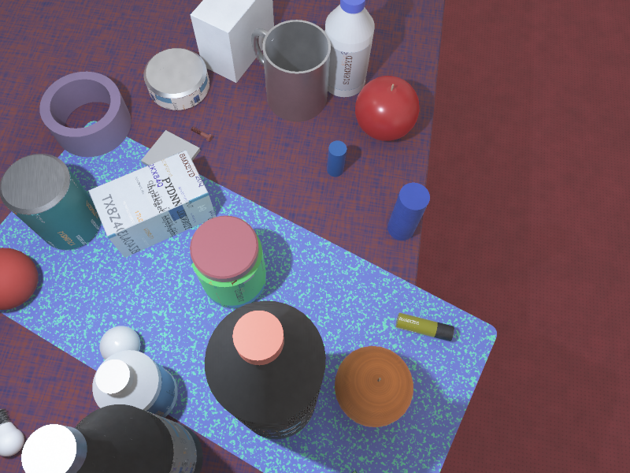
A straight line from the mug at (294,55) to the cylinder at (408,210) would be 29 cm long.
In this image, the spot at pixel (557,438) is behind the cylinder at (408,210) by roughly 76 cm.
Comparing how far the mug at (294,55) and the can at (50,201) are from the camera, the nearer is the can.
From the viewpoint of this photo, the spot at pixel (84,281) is 66 cm away.
